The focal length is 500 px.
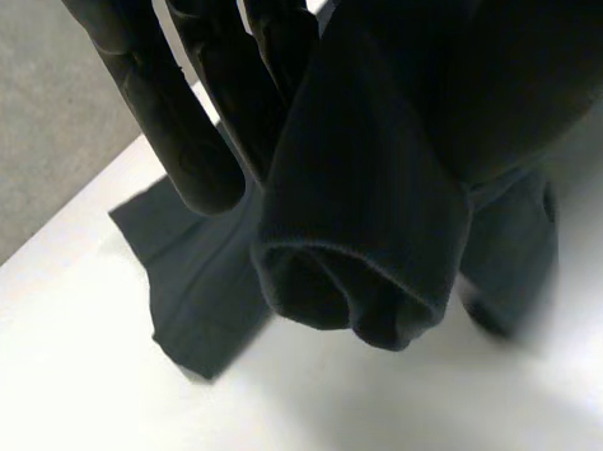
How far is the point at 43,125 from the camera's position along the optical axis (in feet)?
2.054

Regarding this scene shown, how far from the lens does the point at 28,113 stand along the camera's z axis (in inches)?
24.16

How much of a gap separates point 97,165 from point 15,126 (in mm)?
101

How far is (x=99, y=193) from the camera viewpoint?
0.621m

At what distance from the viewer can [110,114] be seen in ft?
2.185

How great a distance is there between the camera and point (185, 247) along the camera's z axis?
417mm

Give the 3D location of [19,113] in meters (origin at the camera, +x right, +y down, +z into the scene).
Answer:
(-0.330, -0.133, 0.609)

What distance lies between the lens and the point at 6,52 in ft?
1.924

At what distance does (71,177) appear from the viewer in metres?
0.659

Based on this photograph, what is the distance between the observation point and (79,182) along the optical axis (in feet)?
2.181

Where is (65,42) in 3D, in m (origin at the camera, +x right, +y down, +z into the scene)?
(-0.284, -0.222, 0.617)

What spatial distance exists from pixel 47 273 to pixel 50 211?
14.0 centimetres

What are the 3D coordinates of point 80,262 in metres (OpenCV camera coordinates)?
(-0.218, 0.036, 0.516)

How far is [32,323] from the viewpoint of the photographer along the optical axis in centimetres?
48.9
